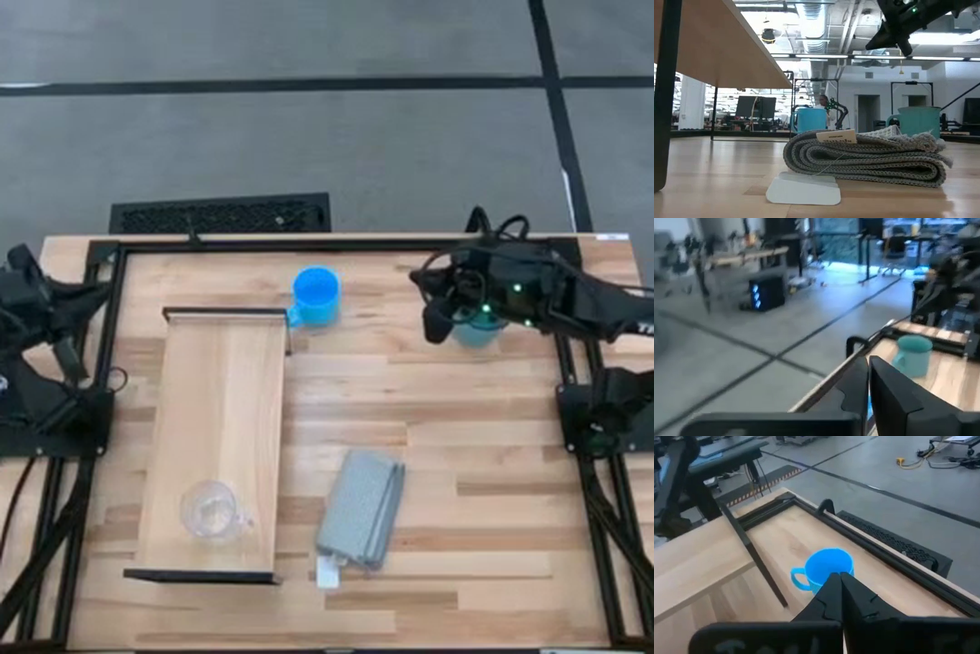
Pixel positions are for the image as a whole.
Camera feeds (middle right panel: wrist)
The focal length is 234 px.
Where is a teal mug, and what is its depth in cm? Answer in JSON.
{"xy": [912, 355], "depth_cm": 66.6}
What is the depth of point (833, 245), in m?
5.474
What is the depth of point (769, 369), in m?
2.227
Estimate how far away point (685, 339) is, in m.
2.817
